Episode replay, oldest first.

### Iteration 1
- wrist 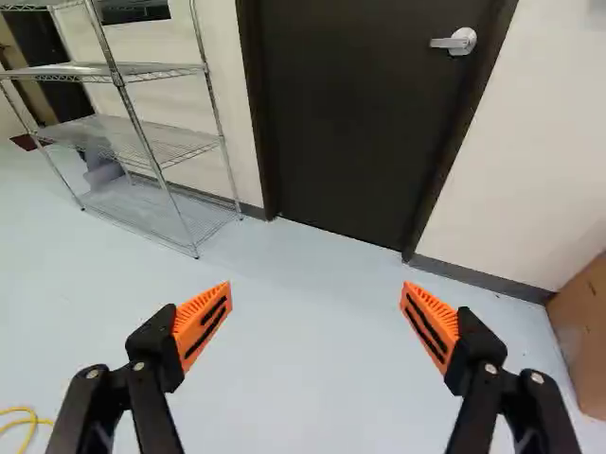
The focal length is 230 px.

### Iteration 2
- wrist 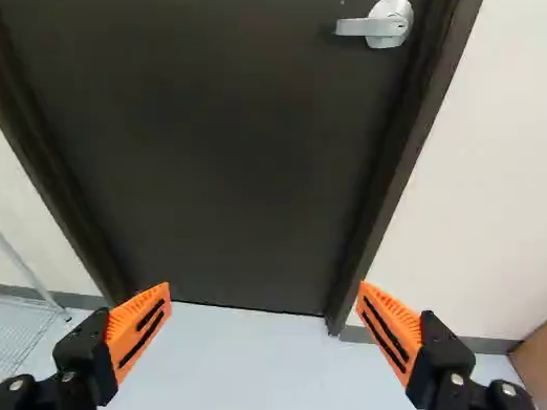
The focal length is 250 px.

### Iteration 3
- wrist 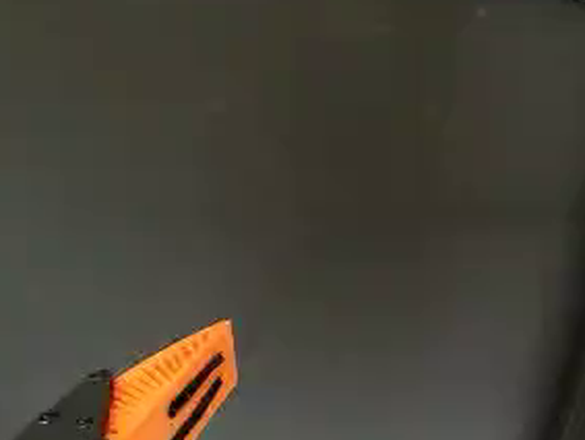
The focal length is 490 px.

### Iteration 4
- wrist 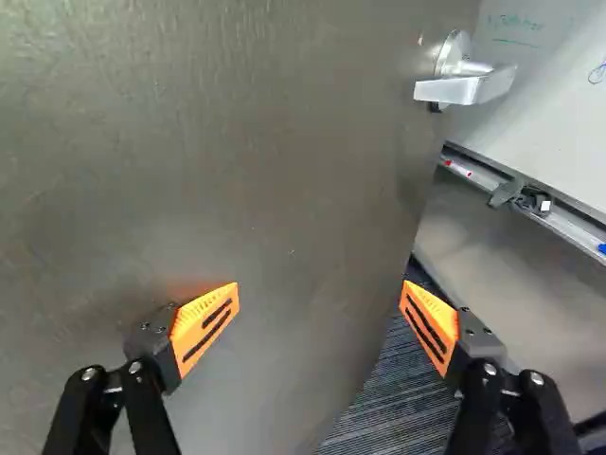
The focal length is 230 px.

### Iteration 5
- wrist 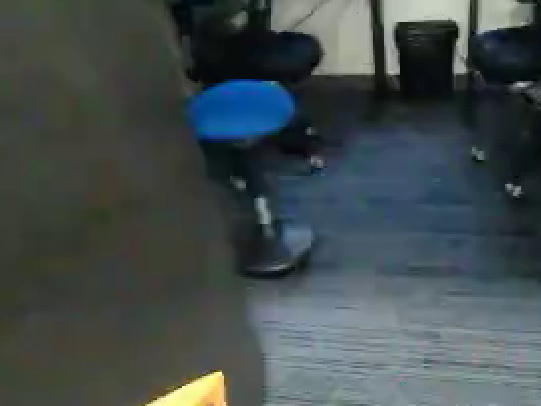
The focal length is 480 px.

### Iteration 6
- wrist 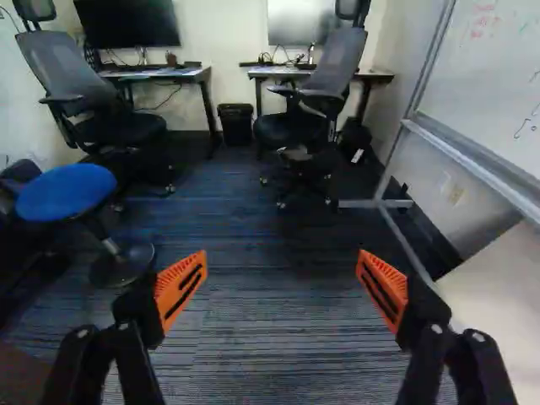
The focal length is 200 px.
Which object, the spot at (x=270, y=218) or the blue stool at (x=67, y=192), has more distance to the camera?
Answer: spot at (x=270, y=218)
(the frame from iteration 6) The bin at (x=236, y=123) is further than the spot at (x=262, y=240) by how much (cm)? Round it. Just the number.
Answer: 91
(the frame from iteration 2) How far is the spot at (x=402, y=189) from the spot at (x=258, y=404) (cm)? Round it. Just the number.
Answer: 81
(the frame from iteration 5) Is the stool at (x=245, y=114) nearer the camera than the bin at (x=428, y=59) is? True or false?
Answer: True.
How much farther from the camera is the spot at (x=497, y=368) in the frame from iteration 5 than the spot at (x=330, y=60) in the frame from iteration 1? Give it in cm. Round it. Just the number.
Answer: 20
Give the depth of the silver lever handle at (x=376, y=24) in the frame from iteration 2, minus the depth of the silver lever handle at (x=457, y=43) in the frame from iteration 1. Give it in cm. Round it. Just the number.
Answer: -24
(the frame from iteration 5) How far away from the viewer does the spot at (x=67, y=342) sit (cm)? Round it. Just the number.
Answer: 53
